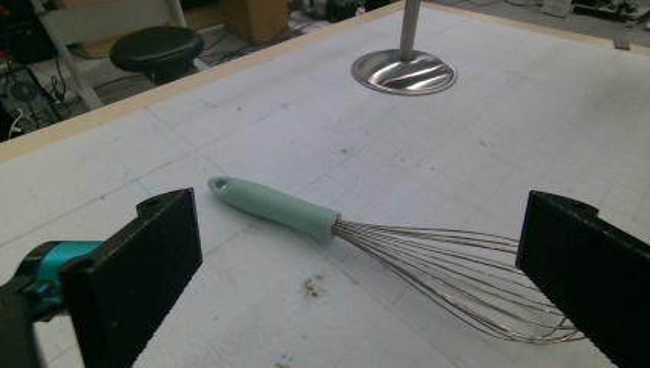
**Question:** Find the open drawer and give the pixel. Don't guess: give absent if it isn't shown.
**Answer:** absent

**Question:** Where in the image can you see a pale green handle? Don't guess: give absent if it isn't shown.
**Answer:** (276,207)

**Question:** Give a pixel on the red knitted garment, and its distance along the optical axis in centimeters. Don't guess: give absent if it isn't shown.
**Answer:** absent

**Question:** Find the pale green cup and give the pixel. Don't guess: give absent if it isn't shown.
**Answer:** absent

